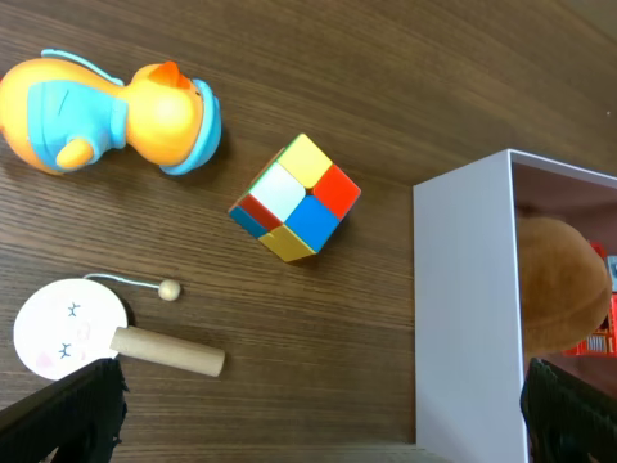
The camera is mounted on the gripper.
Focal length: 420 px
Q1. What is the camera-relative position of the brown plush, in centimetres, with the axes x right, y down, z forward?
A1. 15.7, 2.4, 27.4

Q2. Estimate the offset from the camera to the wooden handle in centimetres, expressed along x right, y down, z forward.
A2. -9.5, 5.8, 21.6

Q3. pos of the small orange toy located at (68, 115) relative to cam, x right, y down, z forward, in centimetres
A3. -11.5, -5.3, 18.6

